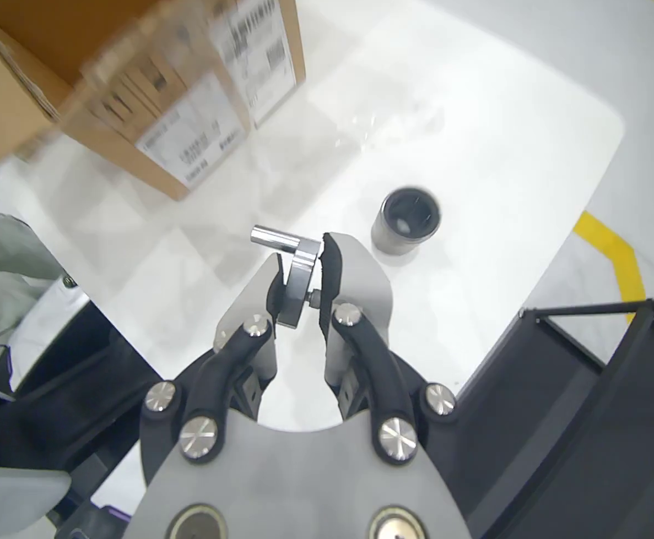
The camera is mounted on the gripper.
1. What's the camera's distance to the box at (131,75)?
About 169 millimeters
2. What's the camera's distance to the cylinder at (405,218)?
About 261 millimeters
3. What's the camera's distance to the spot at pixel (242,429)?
About 61 millimeters
